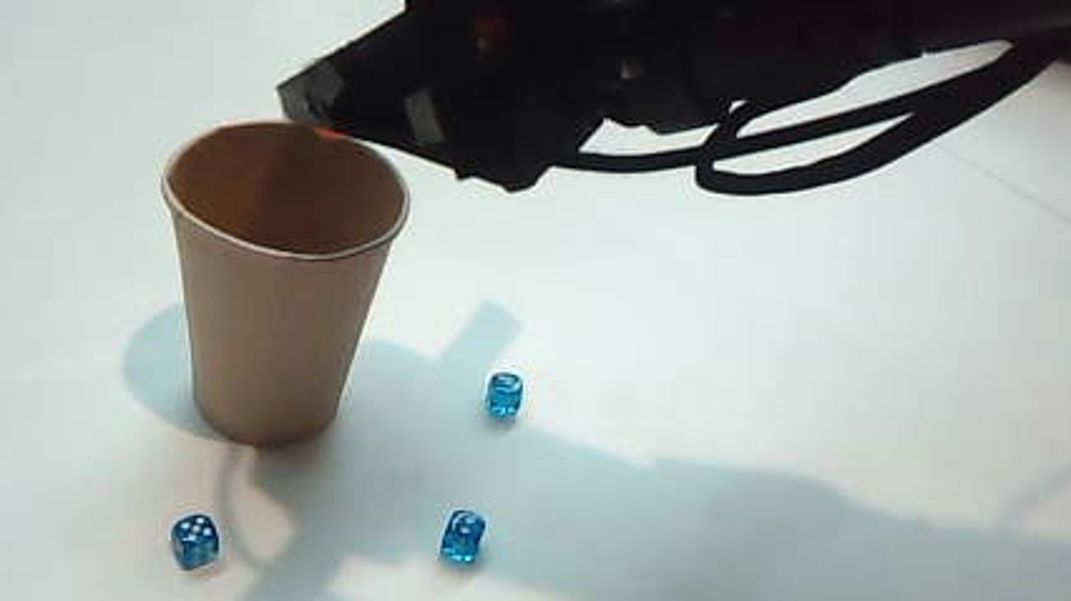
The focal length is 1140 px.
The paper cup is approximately 0.063 meters in width.
